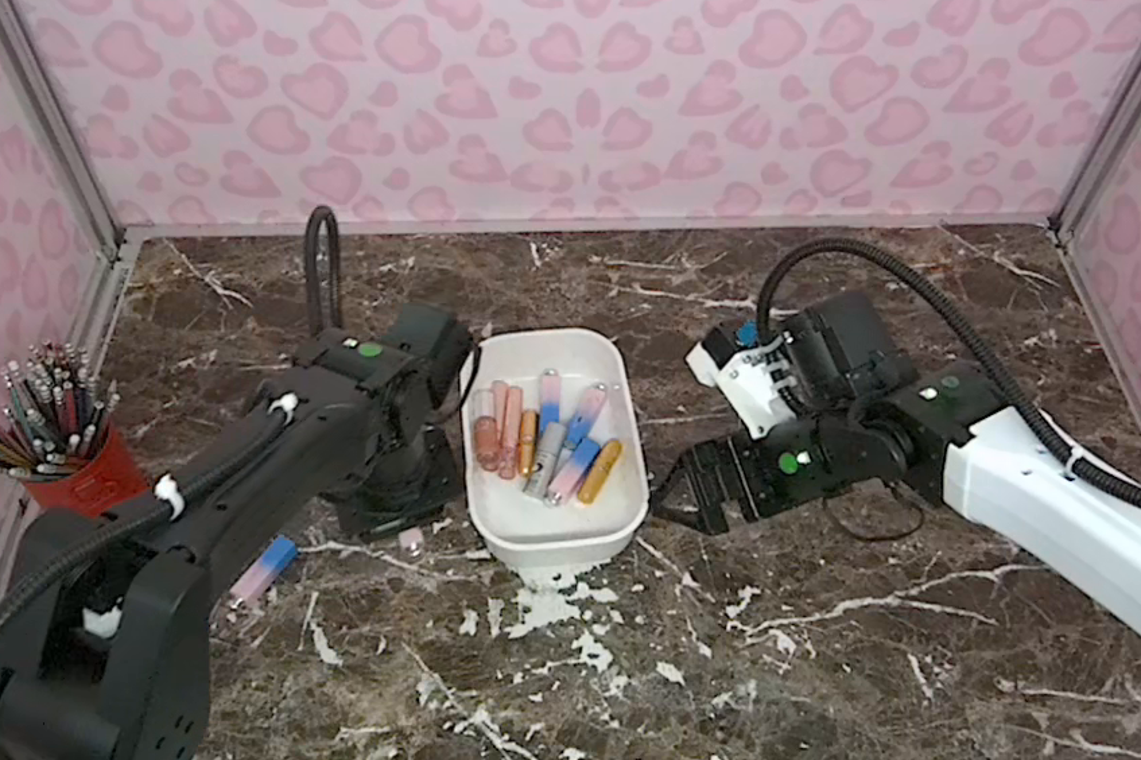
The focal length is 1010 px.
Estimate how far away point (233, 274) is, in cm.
120.2
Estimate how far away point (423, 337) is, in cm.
73.7
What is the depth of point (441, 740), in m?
0.85
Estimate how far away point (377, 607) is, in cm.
92.9
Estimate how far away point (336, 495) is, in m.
0.80
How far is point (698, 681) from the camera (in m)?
0.88
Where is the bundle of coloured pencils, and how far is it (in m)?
(54, 411), 0.886 m
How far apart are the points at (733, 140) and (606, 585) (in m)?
0.55
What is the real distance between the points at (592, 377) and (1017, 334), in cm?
48.8
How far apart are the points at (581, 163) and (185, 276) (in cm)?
49.1
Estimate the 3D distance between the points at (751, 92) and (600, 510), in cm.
50.0
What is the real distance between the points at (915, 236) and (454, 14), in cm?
61.5
